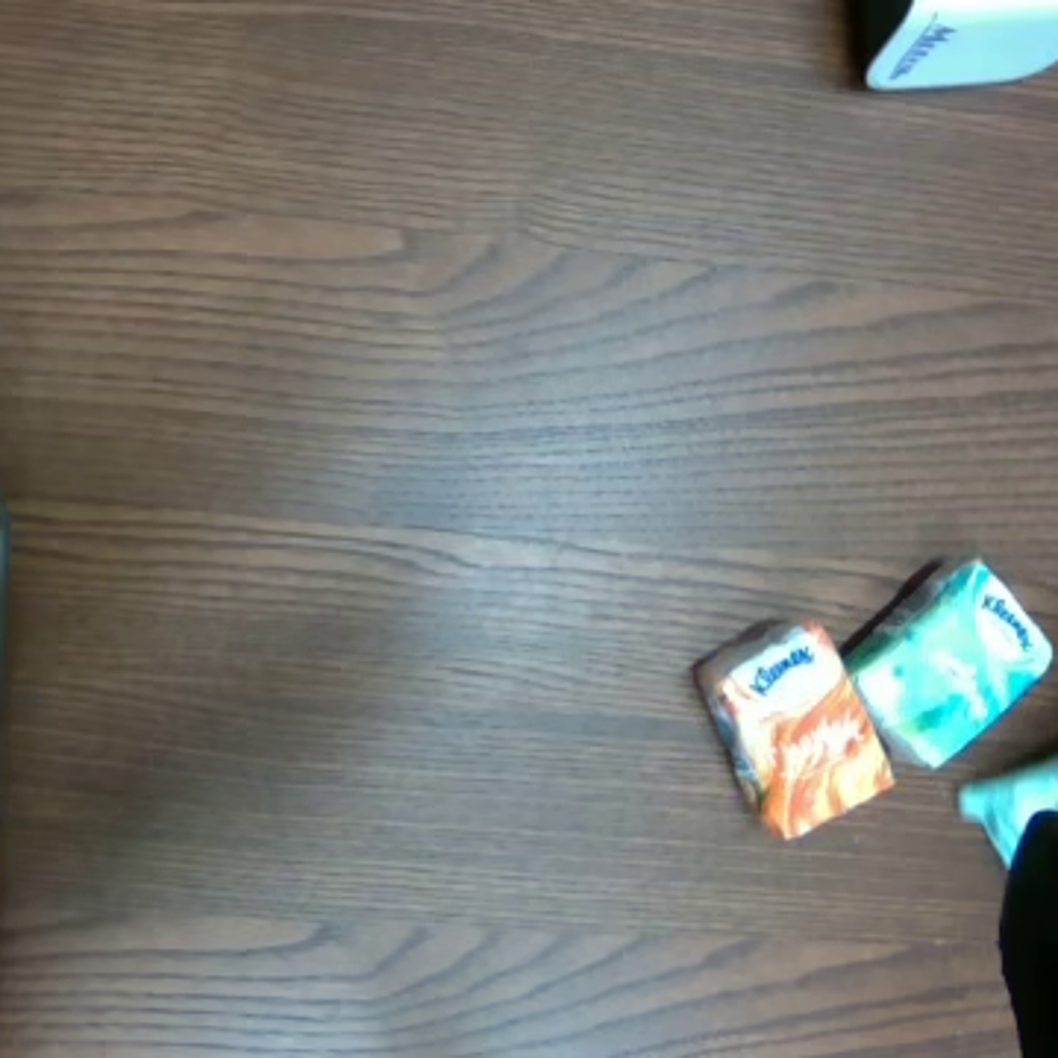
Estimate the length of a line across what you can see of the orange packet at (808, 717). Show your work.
Actual span ≈ 5.4 cm
Edge pixels: (730, 752), (856, 696)
Span in pixels = √((856 − 730)² + (752 − 696)²) = 138 px
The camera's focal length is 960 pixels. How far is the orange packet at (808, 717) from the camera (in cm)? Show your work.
Distance = focal length × actual span / span in pixels = 960 × 5.4 / 138 = 37.6 cm
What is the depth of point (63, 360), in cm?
38.2
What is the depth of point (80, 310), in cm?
38.3
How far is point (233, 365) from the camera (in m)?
0.388
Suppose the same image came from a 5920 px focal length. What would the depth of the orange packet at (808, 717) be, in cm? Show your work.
Distance = focal length × actual span / span in pixels = 5920 × 5.4 / 138 = 231.7 cm
